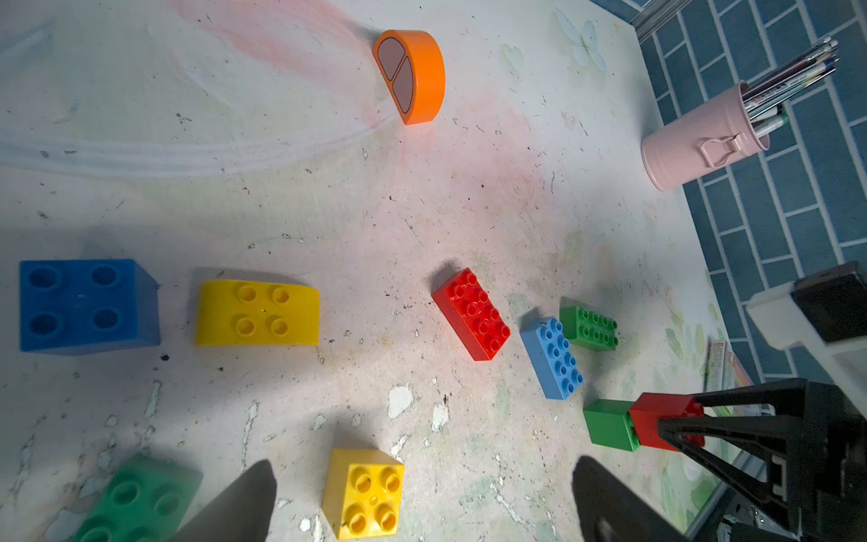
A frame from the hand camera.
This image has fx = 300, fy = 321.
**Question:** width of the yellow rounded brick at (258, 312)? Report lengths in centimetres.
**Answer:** Around 3.1 centimetres across.

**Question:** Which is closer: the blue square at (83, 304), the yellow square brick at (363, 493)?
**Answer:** Looks like the blue square.

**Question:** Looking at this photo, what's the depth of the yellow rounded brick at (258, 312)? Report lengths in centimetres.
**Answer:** 16.3 centimetres from the camera.

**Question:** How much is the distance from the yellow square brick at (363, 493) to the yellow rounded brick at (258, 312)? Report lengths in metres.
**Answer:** Roughly 0.102 metres in a straight line.

